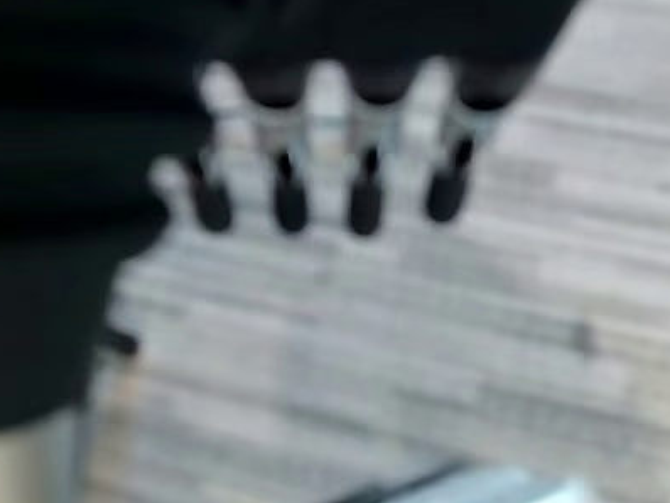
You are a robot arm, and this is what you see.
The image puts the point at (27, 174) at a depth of 62 mm.
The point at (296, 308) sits 630 mm from the camera.
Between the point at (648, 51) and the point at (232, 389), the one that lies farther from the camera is the point at (648, 51).
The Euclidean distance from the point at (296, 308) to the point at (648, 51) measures 593 mm.
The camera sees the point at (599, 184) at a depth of 672 mm.
